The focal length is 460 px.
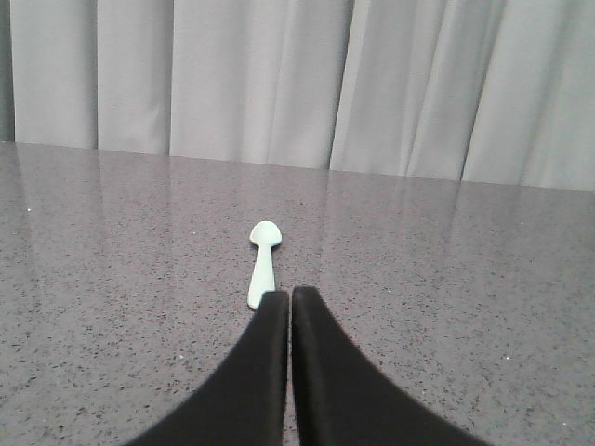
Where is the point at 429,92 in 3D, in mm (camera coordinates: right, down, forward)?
(227, -178, 743)

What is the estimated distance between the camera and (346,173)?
2.542 feet

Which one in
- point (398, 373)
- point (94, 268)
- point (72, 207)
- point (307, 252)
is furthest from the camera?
point (72, 207)

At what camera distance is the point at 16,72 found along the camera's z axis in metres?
0.74

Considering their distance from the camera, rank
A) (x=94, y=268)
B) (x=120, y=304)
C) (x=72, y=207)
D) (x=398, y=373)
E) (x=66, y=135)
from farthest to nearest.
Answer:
(x=66, y=135) → (x=72, y=207) → (x=94, y=268) → (x=120, y=304) → (x=398, y=373)

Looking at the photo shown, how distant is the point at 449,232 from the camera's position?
556 mm

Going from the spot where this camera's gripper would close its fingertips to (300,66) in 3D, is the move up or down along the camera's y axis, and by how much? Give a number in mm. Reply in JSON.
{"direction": "up", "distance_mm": 247}

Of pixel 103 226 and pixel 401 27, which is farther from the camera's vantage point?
pixel 401 27

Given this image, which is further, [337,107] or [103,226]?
[337,107]

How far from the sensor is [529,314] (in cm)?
39.1

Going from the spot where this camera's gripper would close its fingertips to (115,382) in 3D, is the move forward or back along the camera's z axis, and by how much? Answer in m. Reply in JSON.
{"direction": "forward", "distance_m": 0.155}

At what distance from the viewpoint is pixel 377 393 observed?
0.239 feet

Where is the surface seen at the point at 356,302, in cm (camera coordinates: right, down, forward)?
(5.8, 8.2, 38.4)

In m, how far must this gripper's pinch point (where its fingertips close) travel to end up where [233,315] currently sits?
0.24

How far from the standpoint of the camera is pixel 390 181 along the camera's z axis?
2.472 ft

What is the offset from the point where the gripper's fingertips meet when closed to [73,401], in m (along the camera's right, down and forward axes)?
(-0.118, 0.079, 0.138)

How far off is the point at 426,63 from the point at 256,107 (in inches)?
11.06

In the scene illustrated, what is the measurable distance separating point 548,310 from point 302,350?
0.38 metres

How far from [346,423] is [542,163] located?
860 millimetres

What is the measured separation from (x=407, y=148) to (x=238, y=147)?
0.29 m

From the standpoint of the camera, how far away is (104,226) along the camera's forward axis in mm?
486

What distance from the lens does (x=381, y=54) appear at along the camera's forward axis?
0.73 metres

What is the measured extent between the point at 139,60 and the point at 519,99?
1.977ft

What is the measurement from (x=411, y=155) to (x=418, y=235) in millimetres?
279

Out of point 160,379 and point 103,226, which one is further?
point 103,226

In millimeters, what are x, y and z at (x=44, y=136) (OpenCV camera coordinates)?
(-402, -113, 777)

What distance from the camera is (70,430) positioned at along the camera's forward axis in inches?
9.46
